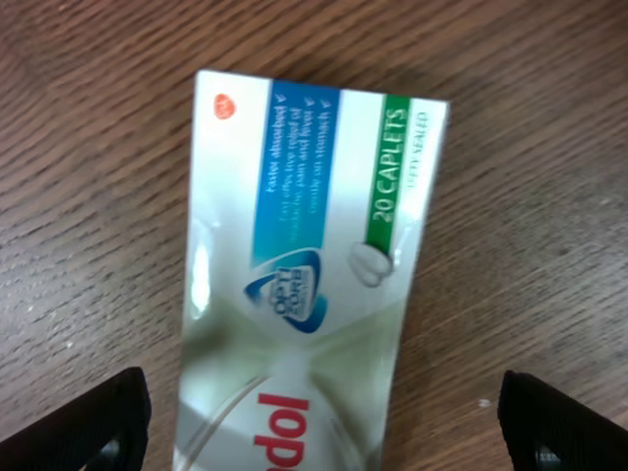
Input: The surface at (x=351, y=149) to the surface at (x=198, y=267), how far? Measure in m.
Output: 0.039 metres
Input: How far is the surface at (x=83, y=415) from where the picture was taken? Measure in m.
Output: 0.072 metres
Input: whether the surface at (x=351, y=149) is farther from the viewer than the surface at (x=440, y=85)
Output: no
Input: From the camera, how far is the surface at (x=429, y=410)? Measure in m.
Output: 0.124 metres
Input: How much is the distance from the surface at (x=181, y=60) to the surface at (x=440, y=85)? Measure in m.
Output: 0.066 metres
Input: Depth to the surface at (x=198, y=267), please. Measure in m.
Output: 0.089 metres
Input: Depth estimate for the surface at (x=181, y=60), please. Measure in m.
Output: 0.108 metres
